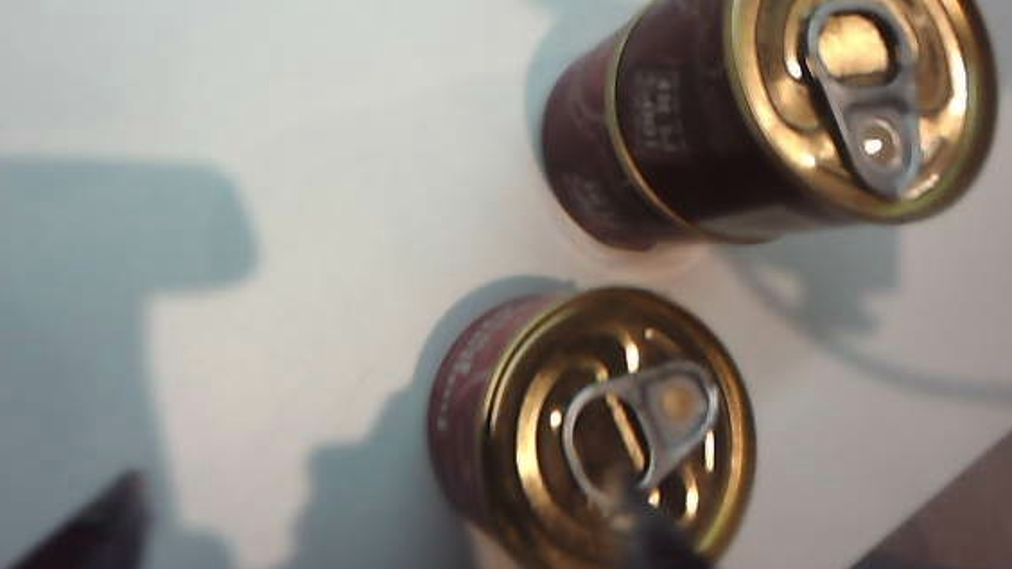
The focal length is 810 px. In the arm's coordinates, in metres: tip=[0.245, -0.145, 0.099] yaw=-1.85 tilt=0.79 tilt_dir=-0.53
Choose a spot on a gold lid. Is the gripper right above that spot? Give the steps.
Gold lid: at (862, 69)
Going straight down, the gripper lands at: (315, 451)
Offset right in the picture ≈ 0.077 m
Offset up in the picture ≈ 0.065 m
Picture right, in the arm's axes = (cos(yaw), sin(yaw)) = (cos(-1.85), sin(-1.85)) = (-0.276, -0.961)
Picture up, in the arm's axes = (-sin(yaw), cos(yaw)) = (0.961, -0.276)
Move = offset right × picture right + offset up × picture up = 0.077 × (-0.276, -0.961) + 0.065 × (0.961, -0.276) = (0.041, -0.092) m
Goal = tip + move = (0.245, -0.145) + (0.041, -0.092) = (0.286, -0.237) m
Length of the move = √(0.041² + (-0.092)²) = 0.101 m
Lined up (within 0.02 m)? 0.101 ≥ 0.02, so no
